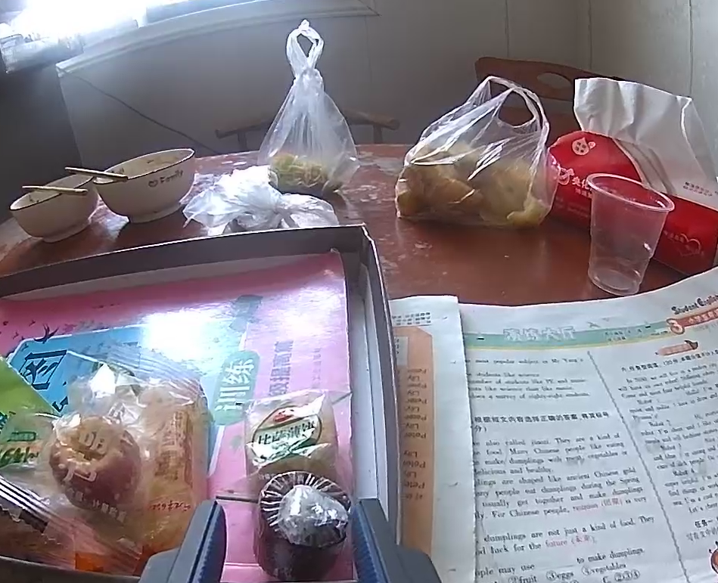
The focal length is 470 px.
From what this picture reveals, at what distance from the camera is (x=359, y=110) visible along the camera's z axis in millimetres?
1235

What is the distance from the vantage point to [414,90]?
1.209 m

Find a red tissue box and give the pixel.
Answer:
(682, 210)

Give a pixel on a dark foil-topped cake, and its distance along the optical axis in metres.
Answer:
(300,531), 0.108 metres

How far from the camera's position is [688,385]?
0.211m

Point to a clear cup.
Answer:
(622, 236)

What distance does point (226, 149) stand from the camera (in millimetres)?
1272

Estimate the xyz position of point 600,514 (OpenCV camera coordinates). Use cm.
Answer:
(10.4, 8.4, 15.7)

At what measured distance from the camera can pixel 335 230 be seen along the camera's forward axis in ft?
0.952

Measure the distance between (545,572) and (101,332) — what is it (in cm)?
27.3

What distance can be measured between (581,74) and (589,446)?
113.8 cm

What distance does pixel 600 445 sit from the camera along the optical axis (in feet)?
0.619

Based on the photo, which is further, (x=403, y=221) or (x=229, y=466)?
(x=403, y=221)

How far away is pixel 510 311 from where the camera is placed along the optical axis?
279 mm

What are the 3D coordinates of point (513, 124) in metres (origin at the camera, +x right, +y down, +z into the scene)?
(0.141, -0.156, 0.387)

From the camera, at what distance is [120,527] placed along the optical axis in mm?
114

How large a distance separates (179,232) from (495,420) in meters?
0.343

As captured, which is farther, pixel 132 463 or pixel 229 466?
pixel 229 466

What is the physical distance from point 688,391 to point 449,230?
0.234 m

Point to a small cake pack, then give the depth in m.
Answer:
(290,440), 0.147 m

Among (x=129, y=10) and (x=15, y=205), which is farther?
(x=129, y=10)
